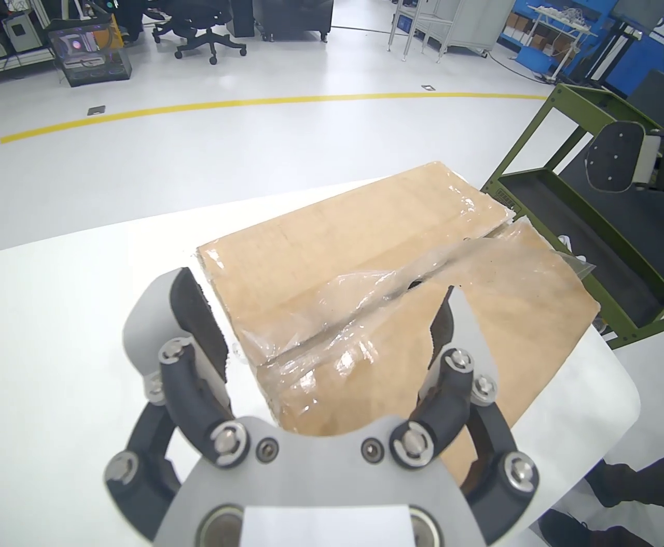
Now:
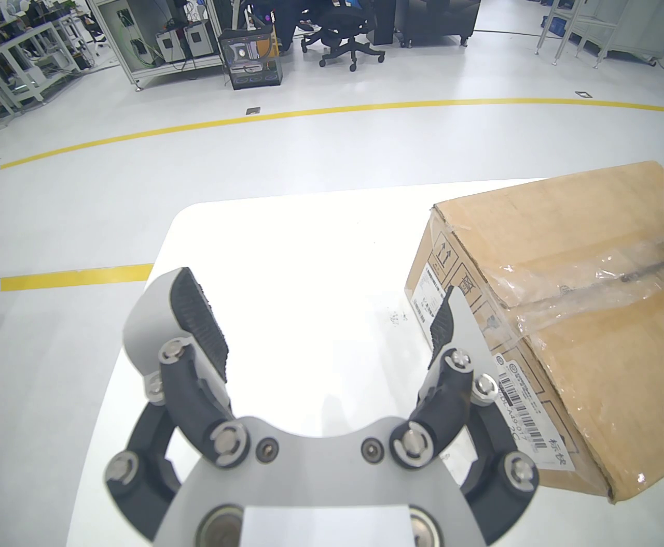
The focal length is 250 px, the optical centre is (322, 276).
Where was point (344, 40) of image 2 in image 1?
[200, 31]
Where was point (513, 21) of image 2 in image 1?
[366, 18]
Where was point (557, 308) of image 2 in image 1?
[317, 354]
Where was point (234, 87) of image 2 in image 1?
[72, 84]
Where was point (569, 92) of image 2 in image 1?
[417, 86]
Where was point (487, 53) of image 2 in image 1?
[346, 49]
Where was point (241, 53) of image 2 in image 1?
[76, 45]
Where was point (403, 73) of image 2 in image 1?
[268, 68]
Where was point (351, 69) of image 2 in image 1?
[212, 62]
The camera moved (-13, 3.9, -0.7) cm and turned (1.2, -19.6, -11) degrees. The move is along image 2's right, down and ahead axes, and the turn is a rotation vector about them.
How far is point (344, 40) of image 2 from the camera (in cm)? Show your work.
Same point in image 1: (200, 31)
Lens distortion: too large to triangulate
Depth: about 250.3 cm
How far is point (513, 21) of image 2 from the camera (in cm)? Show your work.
Same point in image 1: (366, 18)
Lens distortion: too large to triangulate
Depth: about 320.6 cm
